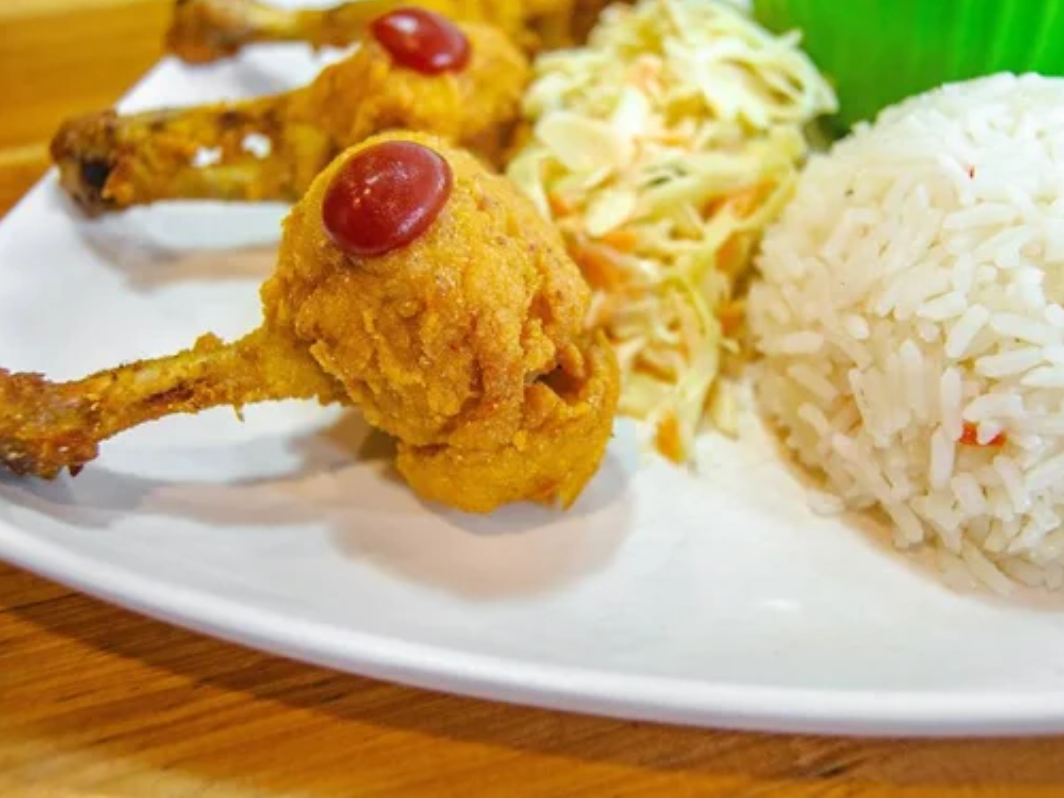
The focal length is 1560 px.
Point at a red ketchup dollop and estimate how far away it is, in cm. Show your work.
Pixel: (386, 196)
Opposite edges: (330, 235), (443, 158)
Size in the image = √((443 - 330)² + (235 - 158)²) = 137 px
Real size ≈ 1.8 cm
Depth = focal length · real size / size in the image = 1560 · 1.8 / 137 = 20.5 cm
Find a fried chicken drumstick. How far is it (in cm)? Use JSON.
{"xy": [371, 339], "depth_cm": 21.7}
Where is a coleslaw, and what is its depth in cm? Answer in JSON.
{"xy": [669, 186], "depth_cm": 28.3}
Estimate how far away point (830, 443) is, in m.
0.247
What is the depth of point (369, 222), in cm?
21.0
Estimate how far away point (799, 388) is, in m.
0.260
